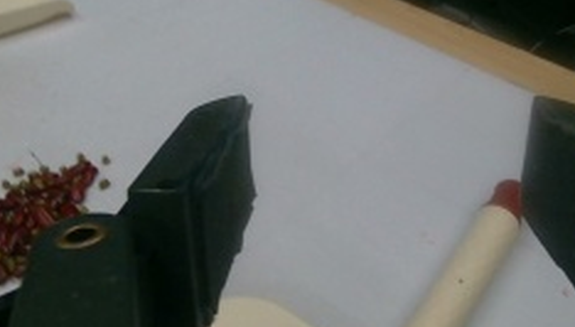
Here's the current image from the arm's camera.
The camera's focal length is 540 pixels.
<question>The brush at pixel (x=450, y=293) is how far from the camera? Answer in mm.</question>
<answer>The depth is 257 mm.</answer>
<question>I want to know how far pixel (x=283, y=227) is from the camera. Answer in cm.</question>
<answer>Estimated at 28.8 cm.</answer>
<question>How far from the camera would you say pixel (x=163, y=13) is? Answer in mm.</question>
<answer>Its depth is about 458 mm.</answer>
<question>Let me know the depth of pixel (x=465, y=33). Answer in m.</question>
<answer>Maybe 0.491 m.</answer>
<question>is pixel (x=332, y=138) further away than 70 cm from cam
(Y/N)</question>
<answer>N</answer>
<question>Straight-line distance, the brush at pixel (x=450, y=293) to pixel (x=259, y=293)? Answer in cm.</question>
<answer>About 9.2 cm apart.</answer>
